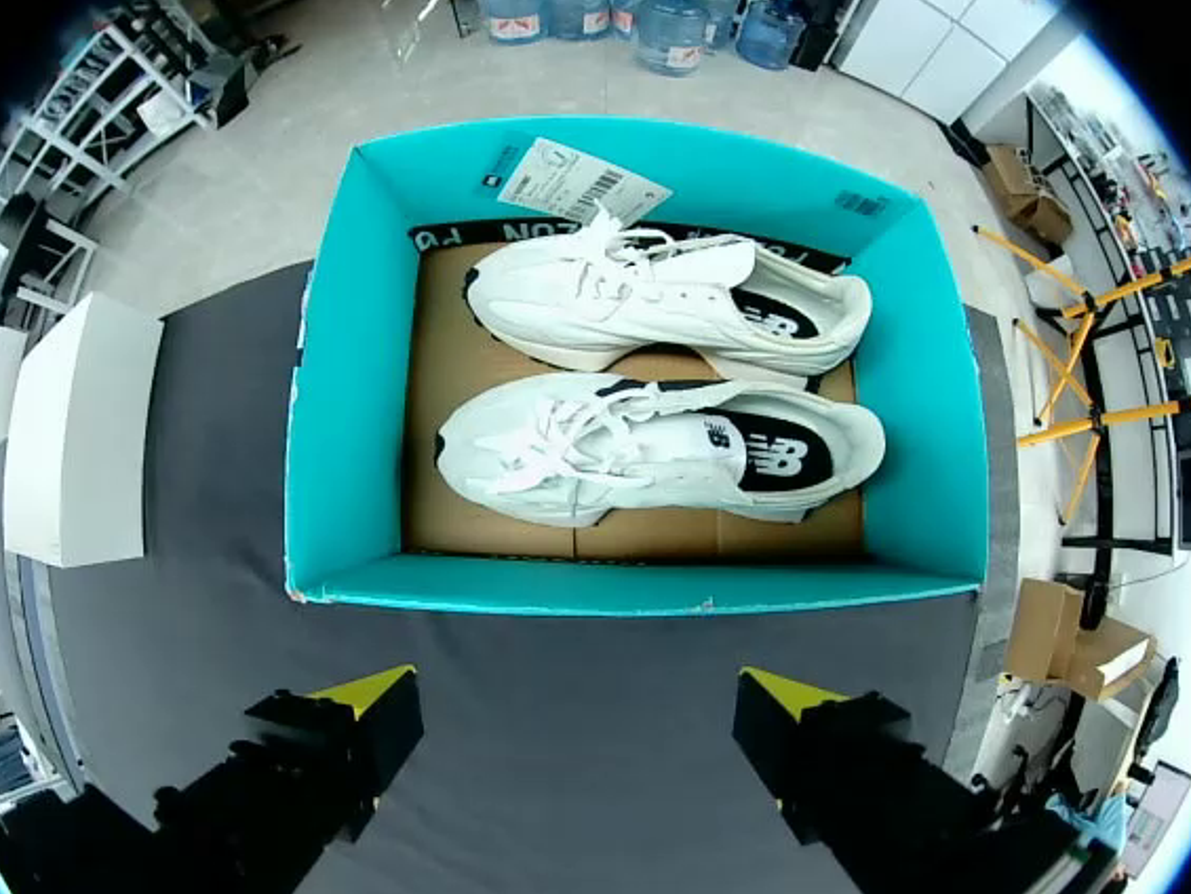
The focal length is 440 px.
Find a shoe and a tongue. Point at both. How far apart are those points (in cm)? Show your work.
Shoe: at (555, 450), depth ≈ 24.2 cm
Tongue: at (724, 264), depth ≈ 21.7 cm
Gap in the image plane ≈ 14.6 cm
Depth gap = 24.2 − 21.7 = 2.5 cm
Total distance = √(gap in the image plane² + depth gap²) = √(14.6² + 2.5²) = 14.8 cm
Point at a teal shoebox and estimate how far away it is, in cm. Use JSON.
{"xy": [738, 184], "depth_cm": 23.3}
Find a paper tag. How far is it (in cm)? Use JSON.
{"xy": [559, 180], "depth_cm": 24.5}
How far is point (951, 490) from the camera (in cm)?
21.9
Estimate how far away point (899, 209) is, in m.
0.206
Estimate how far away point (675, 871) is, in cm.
34.6
